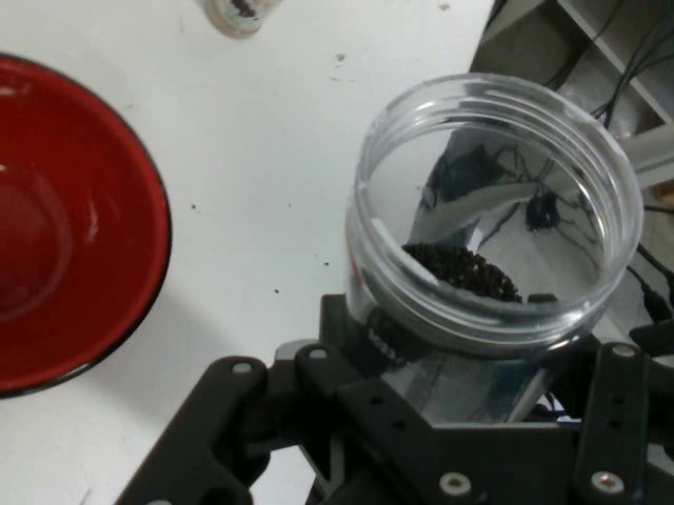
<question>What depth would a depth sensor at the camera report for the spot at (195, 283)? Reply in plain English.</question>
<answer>From the viewpoint of this photo, the spot at (195, 283) is 0.380 meters away.</answer>
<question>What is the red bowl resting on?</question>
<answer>The red bowl is on the white table.</answer>
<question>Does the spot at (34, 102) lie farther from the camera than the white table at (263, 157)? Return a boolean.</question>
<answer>false</answer>
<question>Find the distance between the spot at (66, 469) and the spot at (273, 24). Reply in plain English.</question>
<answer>The estimated distance from the spot at (273, 24) to the spot at (66, 469) is 0.311 meters.</answer>
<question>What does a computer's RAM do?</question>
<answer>RAM temporarily holds the data and programs that the computer is currently using.</answer>
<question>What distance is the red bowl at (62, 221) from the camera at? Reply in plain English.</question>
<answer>In this image, the depth of the red bowl at (62, 221) is roughly 0.334 meters.</answer>
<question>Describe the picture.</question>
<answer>A black robotic gripper holds a clear jar with some dark granules inside, near a red bowl on a white table.</answer>
